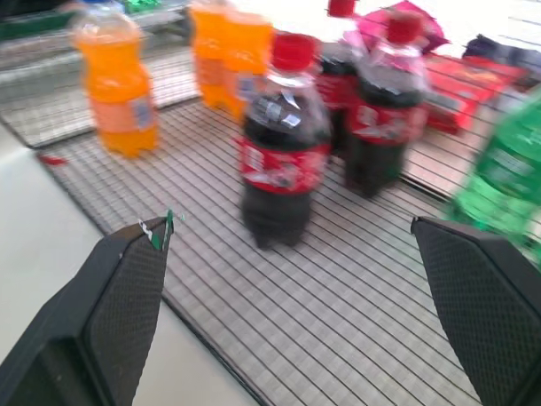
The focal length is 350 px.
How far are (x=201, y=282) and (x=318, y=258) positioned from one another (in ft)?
0.324

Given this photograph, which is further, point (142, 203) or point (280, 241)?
point (142, 203)

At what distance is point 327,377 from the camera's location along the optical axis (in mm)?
221

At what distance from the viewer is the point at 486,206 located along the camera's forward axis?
10.22 inches

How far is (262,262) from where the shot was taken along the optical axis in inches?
11.28

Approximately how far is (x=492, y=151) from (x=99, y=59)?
12.80 inches

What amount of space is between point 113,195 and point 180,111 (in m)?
0.180

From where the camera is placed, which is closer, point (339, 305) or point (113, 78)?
point (339, 305)

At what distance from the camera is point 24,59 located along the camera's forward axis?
43.9cm

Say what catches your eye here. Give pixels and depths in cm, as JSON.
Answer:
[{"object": "cola bottles", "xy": [281, 161], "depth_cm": 23.3}]

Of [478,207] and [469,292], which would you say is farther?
[478,207]

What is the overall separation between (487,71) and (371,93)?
340mm

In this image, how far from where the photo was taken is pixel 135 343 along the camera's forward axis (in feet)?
0.235

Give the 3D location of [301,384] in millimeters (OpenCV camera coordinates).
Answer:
(20, 113, 216)

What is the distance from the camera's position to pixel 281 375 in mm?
219

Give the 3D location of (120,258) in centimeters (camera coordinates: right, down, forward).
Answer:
(-3.0, 1.1, 7.0)

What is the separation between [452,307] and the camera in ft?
0.270

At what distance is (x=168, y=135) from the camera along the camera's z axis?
42.9cm
